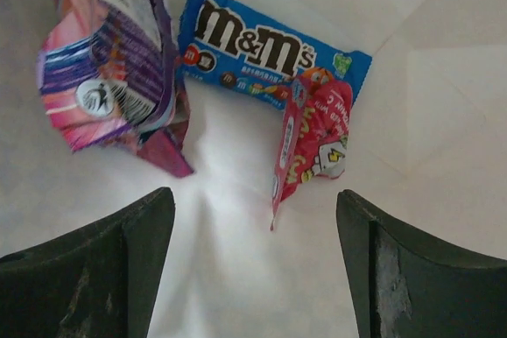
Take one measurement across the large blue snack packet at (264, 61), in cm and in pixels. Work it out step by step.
Actual size ~ 4.9 cm
Opposite edges: (249, 94), (283, 24)
Size in pixels = sqrt((283 - 249)**2 + (94 - 24)**2) = 78 px
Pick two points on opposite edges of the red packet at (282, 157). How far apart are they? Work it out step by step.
Actual size ~ 8.5 cm
Opposite edges: (272, 203), (302, 77)
Size in pixels = sqrt((302 - 272)**2 + (203 - 77)**2) = 130 px
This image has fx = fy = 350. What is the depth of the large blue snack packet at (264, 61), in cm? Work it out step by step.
Depth = focal length * actual size / size in pixels = 350 * 4.9 / 78 = 22.0 cm
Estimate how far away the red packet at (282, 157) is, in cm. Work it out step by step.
Depth = focal length * actual size / size in pixels = 350 * 8.5 / 130 = 22.9 cm
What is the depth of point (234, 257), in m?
0.218
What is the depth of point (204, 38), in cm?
21.2
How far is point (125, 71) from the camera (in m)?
0.124
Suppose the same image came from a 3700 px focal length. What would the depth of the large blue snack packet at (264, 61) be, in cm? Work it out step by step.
Depth = focal length * actual size / size in pixels = 3700 * 4.9 / 78 = 232.4 cm
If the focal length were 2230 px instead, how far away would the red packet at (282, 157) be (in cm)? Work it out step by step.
Depth = focal length * actual size / size in pixels = 2230 * 8.5 / 130 = 145.8 cm
